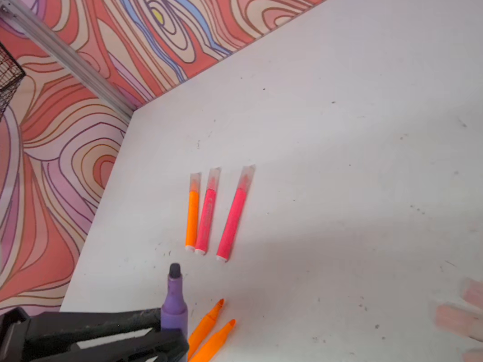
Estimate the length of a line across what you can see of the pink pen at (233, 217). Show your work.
Actual size ≈ 13.9 cm
Edge pixels: (221, 260), (249, 166)
Size in the image = sqrt((249 - 221)^2 + (260 - 166)^2) = 98 px
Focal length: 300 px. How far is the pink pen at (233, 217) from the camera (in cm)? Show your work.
Distance = focal length * actual size / size in the image = 300 * 13.9 / 98 = 42.6 cm
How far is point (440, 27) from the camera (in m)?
0.356
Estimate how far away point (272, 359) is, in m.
0.313
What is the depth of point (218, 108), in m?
0.586
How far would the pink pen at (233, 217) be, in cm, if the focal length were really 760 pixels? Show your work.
Distance = focal length * actual size / size in the image = 760 * 13.9 / 98 = 107.8 cm
